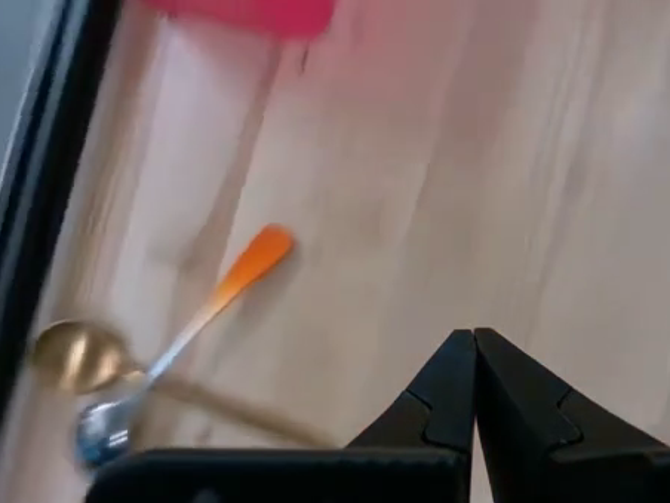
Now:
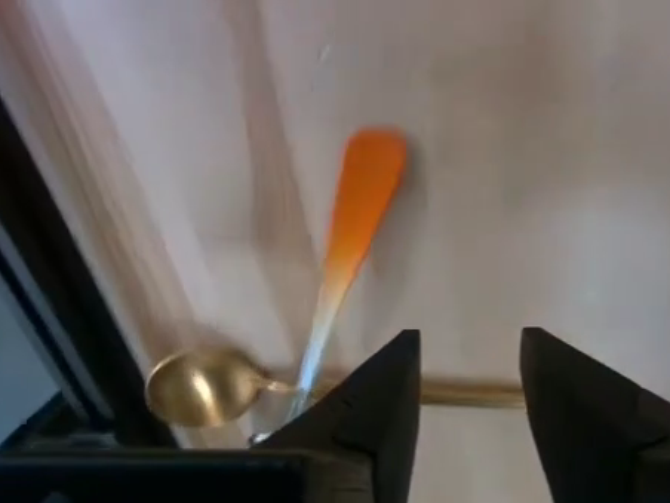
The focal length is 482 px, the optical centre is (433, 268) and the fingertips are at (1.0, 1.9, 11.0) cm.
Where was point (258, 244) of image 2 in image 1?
[183, 266]
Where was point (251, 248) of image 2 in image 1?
[176, 267]
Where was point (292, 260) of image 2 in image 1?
[199, 281]
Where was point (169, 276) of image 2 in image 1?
[110, 267]
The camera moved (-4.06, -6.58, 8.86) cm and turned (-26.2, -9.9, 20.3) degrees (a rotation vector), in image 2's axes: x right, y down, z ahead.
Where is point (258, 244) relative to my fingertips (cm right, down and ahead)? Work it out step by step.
In image 1: (183, 266)
Lens distortion: small
With the camera's turn undone = (183, 266) rotated by (26.2, 9.9, -20.3) degrees = (243, 120)
Disparity in y = 120 - 244 = -124 px
Pixels from centre = 120 - 268 = -148 px
Depth = (focal length × move down - pixels from centre × move ahead) / disparity = (482 × (-6.58) - (-148) × 8.86) / (-124) = (-3171.56 - (-1311.28)) / (-124) = -1860.28 / (-124) = 15.0 cm
Right of the camera = (x - centre x) × depth / focal length = (258 - 433) × 15.0 / 482 = -5.4 cm
Down from the camera = (y - centre y) × depth / focal length = (244 - 268) × 15.0 / 482 = -0.7 cm
From the fingertips = (right, down, depth) - fingertips = (-5.4, -0.7, 15.0) - (1.0, 1.9, 11.0) = (-6.4, -2.6, 4.0) cm
Between the fingers? no
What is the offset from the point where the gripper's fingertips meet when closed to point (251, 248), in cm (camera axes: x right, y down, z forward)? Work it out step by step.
In image 1: (176, 267)
Lens distortion: small
With the camera's turn undone = (176, 267) rotated by (26.2, 9.9, -20.3) degrees = (238, 123)
Disparity in y = 123 - 248 = -125 px
Pixels from centre = 123 - 268 = -145 px
Depth = (focal length × move down - pixels from centre × move ahead) / disparity = (482 × (-6.58) - (-145) × 8.86) / (-125) = (-3171.56 - (-1284.7)) / (-125) = -1886.86 / (-125) = 15.1 cm
Right of the camera = (x - centre x) × depth / focal length = (251 - 433) × 15.1 / 482 = -5.7 cm
Down from the camera = (y - centre y) × depth / focal length = (248 - 268) × 15.1 / 482 = -0.6 cm
From the fingertips = (right, down, depth) - fingertips = (-5.7, -0.6, 15.1) - (1.0, 1.9, 11.0) = (-6.7, -2.5, 4.1) cm
Between the fingers? no
